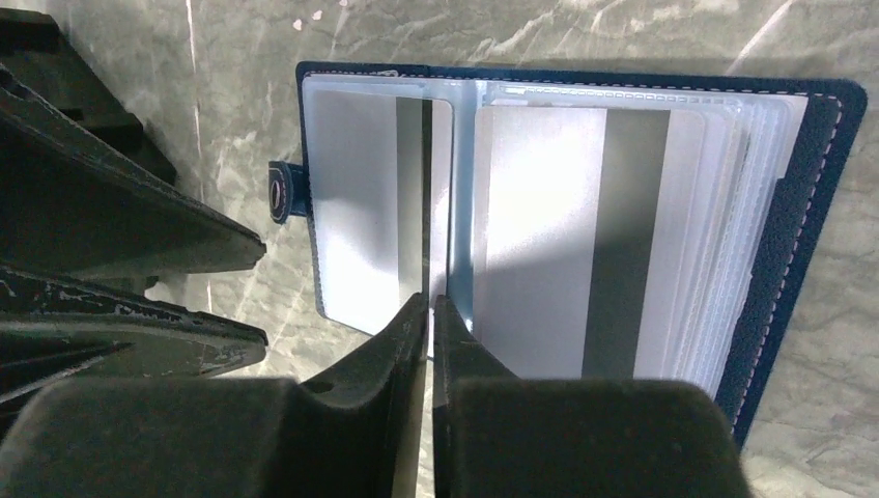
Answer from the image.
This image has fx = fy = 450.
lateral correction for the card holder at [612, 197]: right 0.043 m
